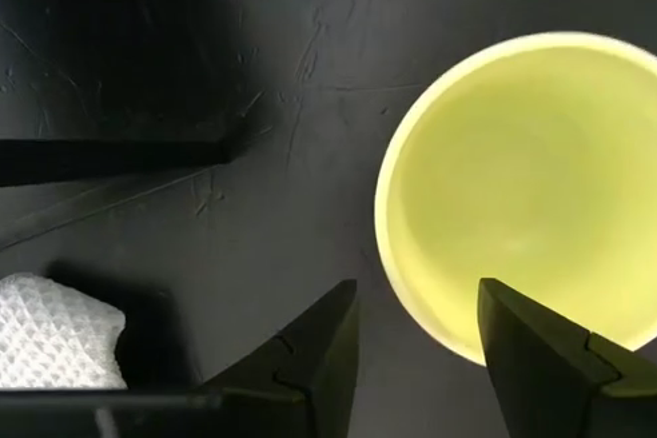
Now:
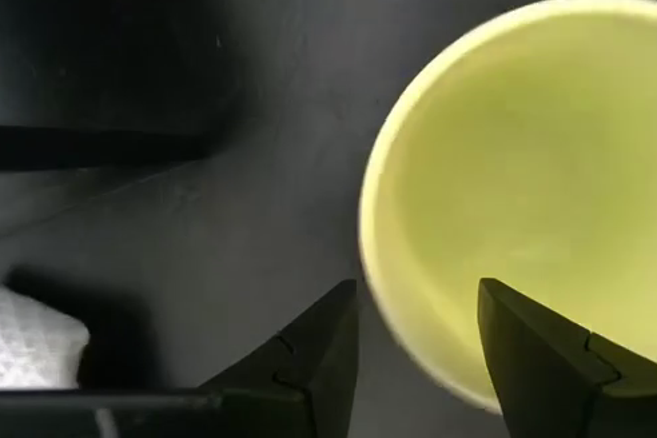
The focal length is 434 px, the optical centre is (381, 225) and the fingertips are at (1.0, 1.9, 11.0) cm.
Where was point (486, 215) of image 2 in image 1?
[479, 212]
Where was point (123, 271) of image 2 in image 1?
[154, 264]
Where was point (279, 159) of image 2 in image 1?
[294, 162]
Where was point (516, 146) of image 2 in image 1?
[503, 151]
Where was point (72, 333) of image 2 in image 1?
[113, 318]
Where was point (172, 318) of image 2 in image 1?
[199, 306]
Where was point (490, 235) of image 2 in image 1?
[482, 229]
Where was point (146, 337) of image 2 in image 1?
[174, 323]
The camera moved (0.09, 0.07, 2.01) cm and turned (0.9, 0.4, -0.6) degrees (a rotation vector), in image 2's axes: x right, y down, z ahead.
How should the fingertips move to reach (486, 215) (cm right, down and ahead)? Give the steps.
In image 1: (479, 212)
Lens distortion: small
Without the rotation = (479, 212) rotated by (-0.9, -0.4, 0.6) degrees = (476, 220)
Shift in x = 476 − 486 = -10 px
Pixels from centre = 476 − 381 = 95 px
Depth = (focal length × move right − pixels from centre × move ahead) / shift = (434 × 0.09 − 95 × 2.01) / (-10) = (39.06 − 190.95) / (-10) = -151.89 / (-10) = 15.2 cm
Right of the camera = (x − centre x) × depth / focal length = (486 − 381) × 15.2 / 434 = 3.7 cm
Down from the camera = (y − centre y) × depth / focal length = (215 − 225) × 15.2 / 434 = -0.4 cm
From the fingertips = (right, down, depth) − fingertips = (3.7, -0.4, 15.2) − (1.0, 1.9, 11.0) = (2.7, -2.3, 4.2) cm
Between the fingers? no
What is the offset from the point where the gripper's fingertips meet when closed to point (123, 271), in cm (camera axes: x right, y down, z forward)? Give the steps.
In image 1: (154, 264)
Lens distortion: small
Without the rotation = (154, 264) rotated by (-0.9, -0.4, 0.6) degrees = (149, 269)
Shift in x = 149 − 123 = 26 px
Pixels from centre = 149 − 381 = -232 px
Depth = (focal length × move right − pixels from centre × move ahead) / shift = (434 × 0.09 − (-232) × 2.01) / 26 = (39.06 − (-466.32)) / 26 = 505.38 / 26 = 19.4 cm
Right of the camera = (x − centre x) × depth / focal length = (123 − 381) × 19.4 / 434 = -11.5 cm
Down from the camera = (y − centre y) × depth / focal length = (271 − 225) × 19.4 / 434 = 2.1 cm
From the fingertips = (right, down, depth) − fingertips = (-11.5, 2.1, 19.4) − (1.0, 1.9, 11.0) = (-12.5, 0.2, 8.4) cm
Between the fingers? no
